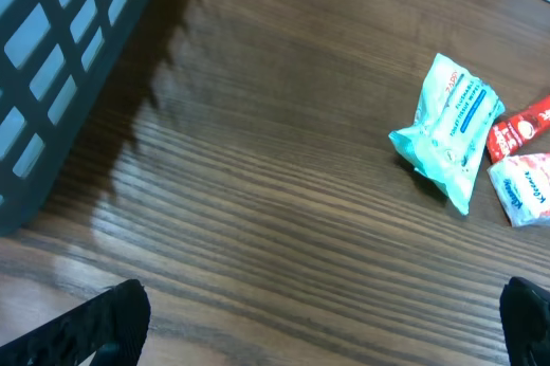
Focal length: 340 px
[INFO] the red-and-white packet at (x=512, y=132) fingertip range: 0.282m
[INFO] fingers to the colourful snack bag at (x=548, y=196) forward along the gripper's axis: 0.161m
[INFO] gripper lateral delta to the colourful snack bag at (x=548, y=196): 0.173m to the right
